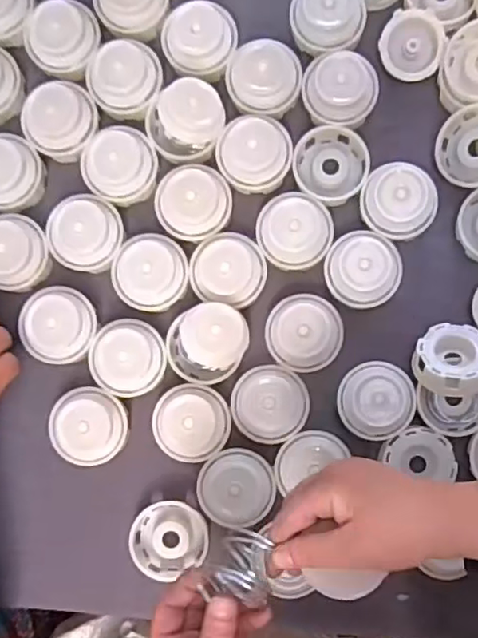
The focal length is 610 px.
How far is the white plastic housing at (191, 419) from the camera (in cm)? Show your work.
Edge pixels: (151, 423), (231, 423)
Real size ≈ 6.5 cm
Apparent size = 231 − 151 = 80 px
Depth = focal length × real size ÷ apparent size = 610 × 6.5 ÷ 80 = 49.6 cm
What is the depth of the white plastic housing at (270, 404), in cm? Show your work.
Edge pixels: (270, 364), (270, 445)
Real size ≈ 6.5 cm
Apparent size = 445 − 364 = 81 px
Depth = focal length × real size ÷ apparent size = 610 × 6.5 ÷ 81 = 49.0 cm
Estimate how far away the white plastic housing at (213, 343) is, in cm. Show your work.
Edge pixels: (165, 342), (249, 342)
Real size ≈ 7.0 cm
Apparent size = 249 − 165 = 84 px
Depth = focal length × real size ÷ apparent size = 610 × 7.0 ÷ 84 = 50.8 cm
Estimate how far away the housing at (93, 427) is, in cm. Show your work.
Edge pixels: (47, 427), (129, 427)
Real size ≈ 6.7 cm
Apparent size = 129 − 47 = 82 px
Depth = focal length × real size ÷ apparent size = 610 × 6.7 ÷ 82 = 49.8 cm
